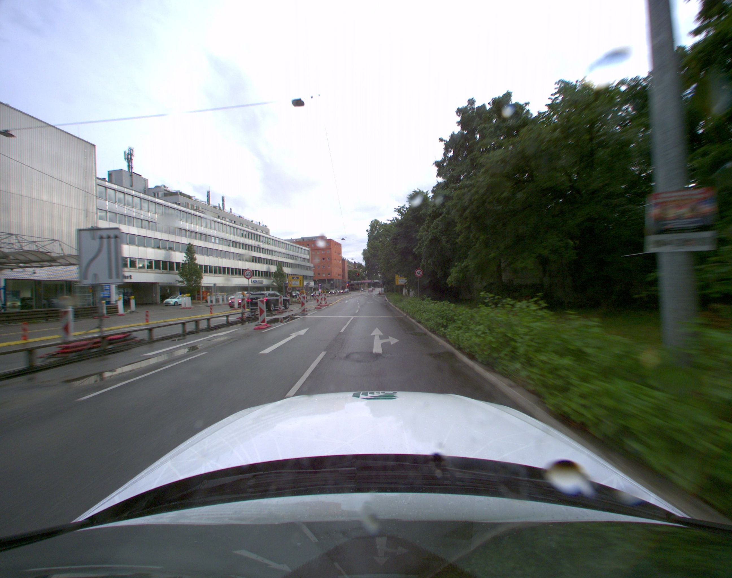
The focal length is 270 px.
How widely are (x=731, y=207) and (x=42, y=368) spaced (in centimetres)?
1466

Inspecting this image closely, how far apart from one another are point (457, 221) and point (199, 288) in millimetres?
50975

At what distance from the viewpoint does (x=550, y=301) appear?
49.0 ft

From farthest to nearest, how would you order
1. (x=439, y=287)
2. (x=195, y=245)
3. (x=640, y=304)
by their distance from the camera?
(x=195, y=245)
(x=439, y=287)
(x=640, y=304)

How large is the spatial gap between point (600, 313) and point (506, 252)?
4.18 meters

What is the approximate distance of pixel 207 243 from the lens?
5491 cm

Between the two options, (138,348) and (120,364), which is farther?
(138,348)

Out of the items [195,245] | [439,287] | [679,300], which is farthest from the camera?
[195,245]

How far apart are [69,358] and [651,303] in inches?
717

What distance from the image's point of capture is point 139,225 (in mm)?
45859

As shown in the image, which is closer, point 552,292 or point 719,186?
point 719,186

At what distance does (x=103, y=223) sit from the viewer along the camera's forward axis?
37.3 m

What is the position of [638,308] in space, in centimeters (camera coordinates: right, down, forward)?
(972, 74, 997)

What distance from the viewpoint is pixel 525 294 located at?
1430 cm

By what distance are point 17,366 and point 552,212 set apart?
15.4 meters

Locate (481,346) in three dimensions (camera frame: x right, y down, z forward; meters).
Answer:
(2.06, 1.10, 5.11)

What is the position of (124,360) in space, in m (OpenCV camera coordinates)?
(-5.88, 1.71, 6.52)

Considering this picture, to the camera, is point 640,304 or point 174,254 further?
point 174,254

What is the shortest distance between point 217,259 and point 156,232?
13211 millimetres

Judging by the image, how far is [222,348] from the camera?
7.51 metres

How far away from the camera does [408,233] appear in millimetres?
24594

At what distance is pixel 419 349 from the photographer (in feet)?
23.3

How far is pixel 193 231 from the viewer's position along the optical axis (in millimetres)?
56034
